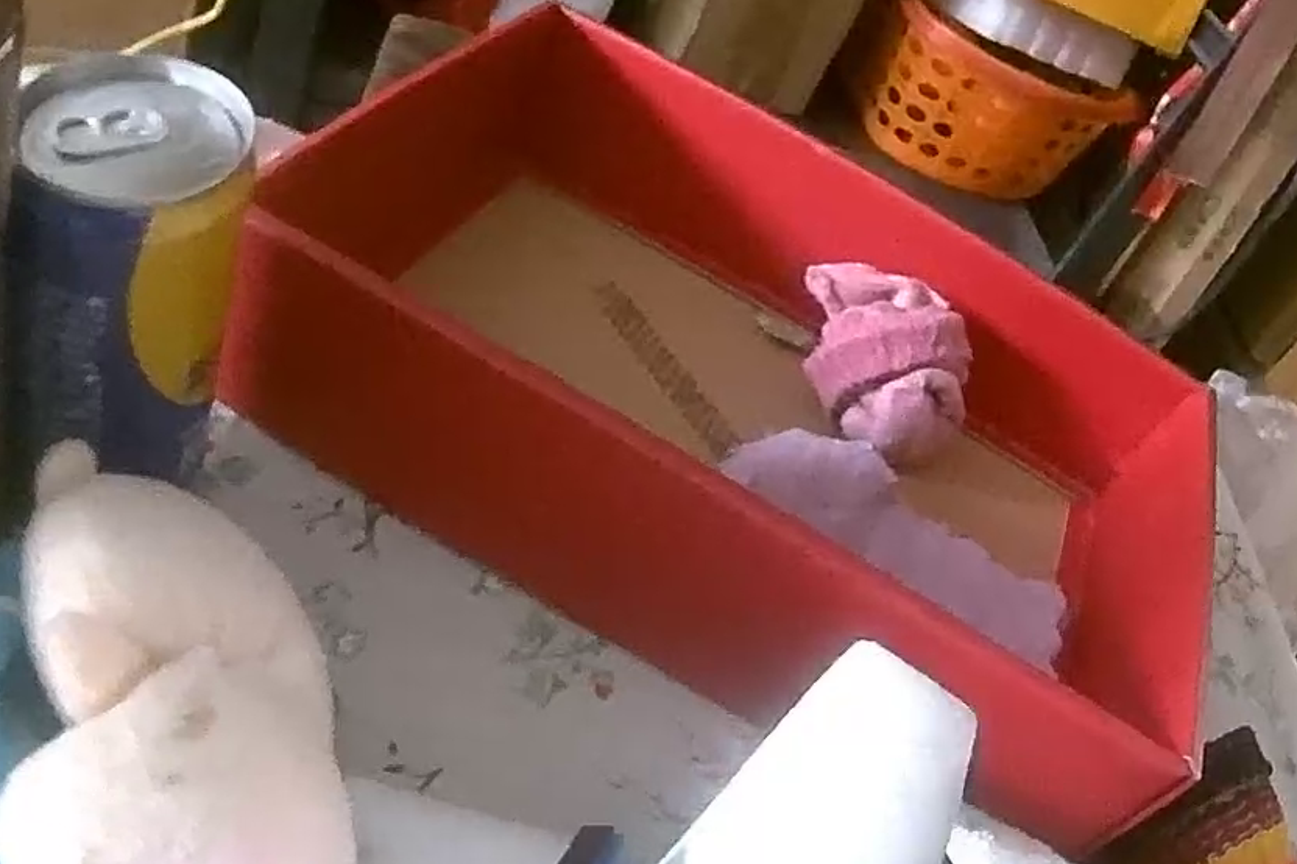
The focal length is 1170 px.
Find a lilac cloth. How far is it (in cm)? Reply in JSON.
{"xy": [828, 482], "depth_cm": 34.8}
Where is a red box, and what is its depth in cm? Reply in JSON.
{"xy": [360, 376], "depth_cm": 27.2}
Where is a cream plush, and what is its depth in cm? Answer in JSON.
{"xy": [187, 777], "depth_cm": 16.5}
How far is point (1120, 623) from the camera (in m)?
0.348
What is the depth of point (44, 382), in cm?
20.0
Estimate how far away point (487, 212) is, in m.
0.390
